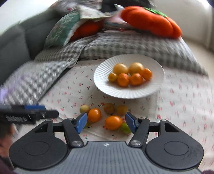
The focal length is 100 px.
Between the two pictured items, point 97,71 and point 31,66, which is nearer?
point 97,71

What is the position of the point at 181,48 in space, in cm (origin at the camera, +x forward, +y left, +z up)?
(30.2, -32.2, 18.2)

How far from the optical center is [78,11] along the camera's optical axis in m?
0.484

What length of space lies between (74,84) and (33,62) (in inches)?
21.11

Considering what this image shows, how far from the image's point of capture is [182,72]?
11.26 inches

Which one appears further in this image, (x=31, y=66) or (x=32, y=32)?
(x=32, y=32)

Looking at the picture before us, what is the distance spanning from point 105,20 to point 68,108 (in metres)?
0.605

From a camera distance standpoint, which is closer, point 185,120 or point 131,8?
point 185,120

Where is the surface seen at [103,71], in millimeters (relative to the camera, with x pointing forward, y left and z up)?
(321, 8, 65)

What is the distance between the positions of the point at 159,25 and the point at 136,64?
26.4cm

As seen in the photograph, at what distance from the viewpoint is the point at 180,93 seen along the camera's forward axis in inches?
9.39

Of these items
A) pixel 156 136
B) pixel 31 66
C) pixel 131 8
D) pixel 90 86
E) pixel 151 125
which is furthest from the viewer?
pixel 31 66

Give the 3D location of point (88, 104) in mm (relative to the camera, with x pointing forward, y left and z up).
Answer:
(282, 50, -38)

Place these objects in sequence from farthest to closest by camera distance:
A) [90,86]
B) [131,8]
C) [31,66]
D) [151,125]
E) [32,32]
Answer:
[32,32] → [31,66] → [131,8] → [90,86] → [151,125]

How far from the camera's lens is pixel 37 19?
58.8cm

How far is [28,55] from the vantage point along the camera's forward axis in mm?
605

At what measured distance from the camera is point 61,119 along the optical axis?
0.259m

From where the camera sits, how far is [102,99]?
283 mm

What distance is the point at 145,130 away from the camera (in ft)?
0.234

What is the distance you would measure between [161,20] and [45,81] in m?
0.581

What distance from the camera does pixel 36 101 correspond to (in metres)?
0.316

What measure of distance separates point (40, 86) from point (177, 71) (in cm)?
53.1

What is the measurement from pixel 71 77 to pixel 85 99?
0.148 meters
